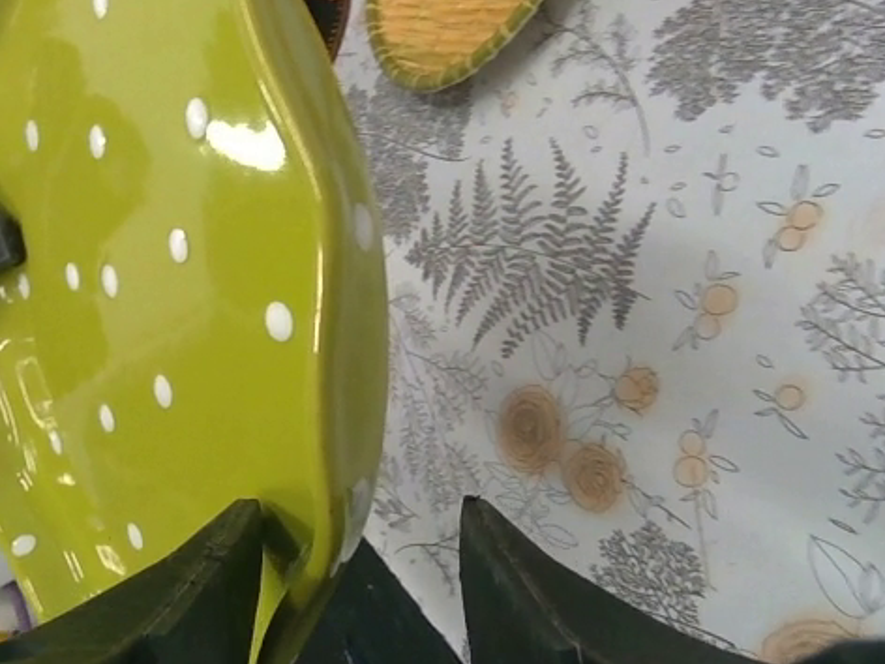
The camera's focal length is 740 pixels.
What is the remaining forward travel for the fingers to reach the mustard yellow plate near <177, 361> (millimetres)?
That'd be 33 millimetres.
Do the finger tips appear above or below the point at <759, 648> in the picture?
In the picture, the finger tips are above the point at <759, 648>.
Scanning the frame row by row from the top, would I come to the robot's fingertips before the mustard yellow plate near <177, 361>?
No.
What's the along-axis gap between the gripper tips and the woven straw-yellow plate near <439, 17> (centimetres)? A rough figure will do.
33 centimetres or so.
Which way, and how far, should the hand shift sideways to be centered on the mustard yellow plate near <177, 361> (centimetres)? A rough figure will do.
Maybe 4 centimetres left.
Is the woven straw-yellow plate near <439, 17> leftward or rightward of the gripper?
That's right.
